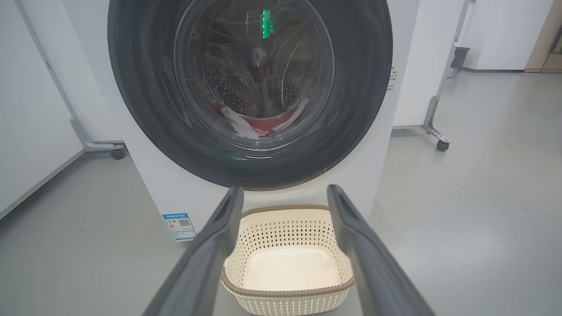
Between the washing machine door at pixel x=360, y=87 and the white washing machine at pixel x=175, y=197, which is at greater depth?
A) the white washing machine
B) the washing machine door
A)
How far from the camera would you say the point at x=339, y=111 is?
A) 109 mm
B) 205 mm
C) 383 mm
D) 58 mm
C)
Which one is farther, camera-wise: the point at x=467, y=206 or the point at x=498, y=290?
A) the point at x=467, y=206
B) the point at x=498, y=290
A)
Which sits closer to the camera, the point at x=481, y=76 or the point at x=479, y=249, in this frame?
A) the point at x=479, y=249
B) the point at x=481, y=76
A)
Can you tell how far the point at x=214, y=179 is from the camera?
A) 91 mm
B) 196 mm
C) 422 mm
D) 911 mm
C)
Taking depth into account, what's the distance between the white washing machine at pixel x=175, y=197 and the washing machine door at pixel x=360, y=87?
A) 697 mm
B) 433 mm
B)
